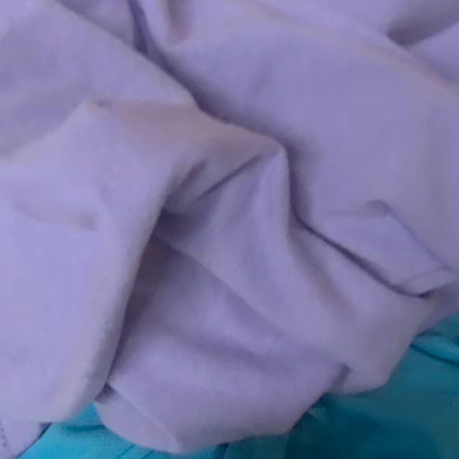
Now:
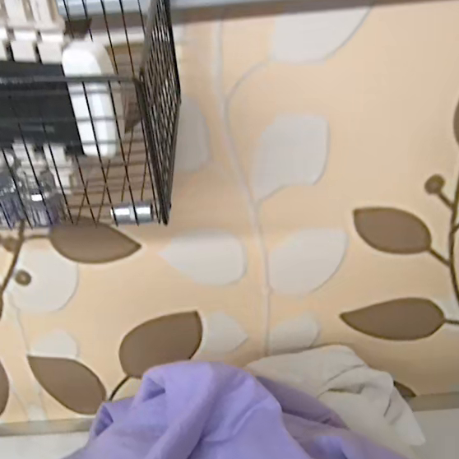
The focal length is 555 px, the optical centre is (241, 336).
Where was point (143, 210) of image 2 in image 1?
out of view
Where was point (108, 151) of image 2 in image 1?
out of view
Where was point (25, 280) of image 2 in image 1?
out of view
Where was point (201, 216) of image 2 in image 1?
out of view
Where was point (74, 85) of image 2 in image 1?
out of view
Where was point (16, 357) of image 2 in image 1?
out of view
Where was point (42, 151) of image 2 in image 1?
out of view
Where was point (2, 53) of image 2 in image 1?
out of view
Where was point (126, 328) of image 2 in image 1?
out of view
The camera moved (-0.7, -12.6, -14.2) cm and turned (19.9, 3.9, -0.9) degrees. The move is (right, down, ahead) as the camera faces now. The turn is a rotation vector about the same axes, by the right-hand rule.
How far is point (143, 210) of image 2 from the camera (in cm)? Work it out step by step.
Same point in image 1: out of view, so can't triangulate
Estimated depth ~ 32.9 cm
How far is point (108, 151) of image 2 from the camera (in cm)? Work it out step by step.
Same point in image 1: out of view, so can't triangulate
Estimated depth ~ 29.5 cm
